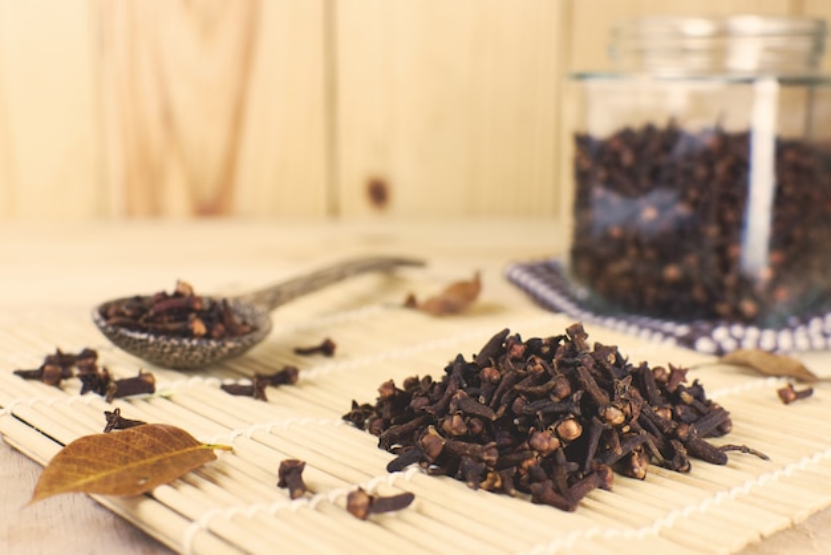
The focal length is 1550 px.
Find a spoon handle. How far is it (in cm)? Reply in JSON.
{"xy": [323, 279], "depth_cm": 60.4}
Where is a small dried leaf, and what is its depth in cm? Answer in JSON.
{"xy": [122, 461], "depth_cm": 41.6}
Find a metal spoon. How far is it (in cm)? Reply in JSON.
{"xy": [242, 310], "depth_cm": 54.5}
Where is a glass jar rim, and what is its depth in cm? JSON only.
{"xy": [718, 45], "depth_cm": 57.5}
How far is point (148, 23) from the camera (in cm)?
79.9
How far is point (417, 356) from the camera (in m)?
0.55
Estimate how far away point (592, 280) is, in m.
0.60
